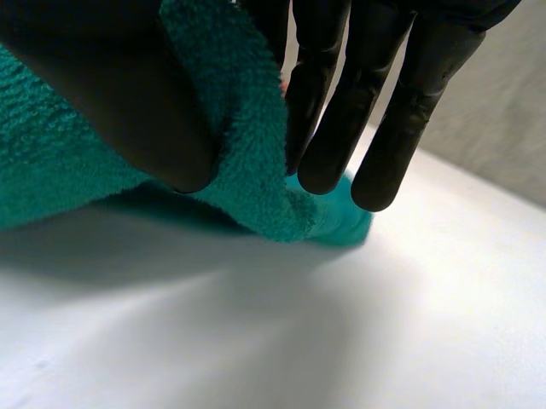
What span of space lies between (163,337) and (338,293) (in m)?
0.098

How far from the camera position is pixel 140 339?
0.134 metres

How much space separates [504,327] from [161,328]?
20.4 centimetres

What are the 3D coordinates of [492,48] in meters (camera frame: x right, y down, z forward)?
(0.341, -0.235, 0.510)

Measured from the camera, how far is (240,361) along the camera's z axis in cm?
13.7

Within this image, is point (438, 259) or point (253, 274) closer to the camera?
point (253, 274)

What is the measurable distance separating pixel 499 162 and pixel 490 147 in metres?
0.026

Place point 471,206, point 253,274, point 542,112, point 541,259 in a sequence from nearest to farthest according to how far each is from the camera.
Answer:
point 253,274, point 541,259, point 471,206, point 542,112

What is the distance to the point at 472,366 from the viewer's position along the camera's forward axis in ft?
0.563

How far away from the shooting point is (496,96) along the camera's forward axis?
51.7cm

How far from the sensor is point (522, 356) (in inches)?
7.44

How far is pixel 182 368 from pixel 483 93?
0.595 meters

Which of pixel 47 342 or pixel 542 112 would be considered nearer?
pixel 47 342

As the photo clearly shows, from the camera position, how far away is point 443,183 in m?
0.450

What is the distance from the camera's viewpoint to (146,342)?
0.134 m

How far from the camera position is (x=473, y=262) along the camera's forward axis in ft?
0.883

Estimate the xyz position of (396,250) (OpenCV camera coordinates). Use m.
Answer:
(0.095, 0.037, 0.253)

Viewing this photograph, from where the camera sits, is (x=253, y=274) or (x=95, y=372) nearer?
(x=95, y=372)

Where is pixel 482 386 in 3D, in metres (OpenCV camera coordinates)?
(0.104, 0.090, 0.162)

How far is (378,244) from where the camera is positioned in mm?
251

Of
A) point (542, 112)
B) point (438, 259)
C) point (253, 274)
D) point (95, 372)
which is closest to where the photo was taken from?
point (95, 372)

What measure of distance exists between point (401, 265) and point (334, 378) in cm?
11.7

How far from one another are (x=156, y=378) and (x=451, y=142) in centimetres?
59.6
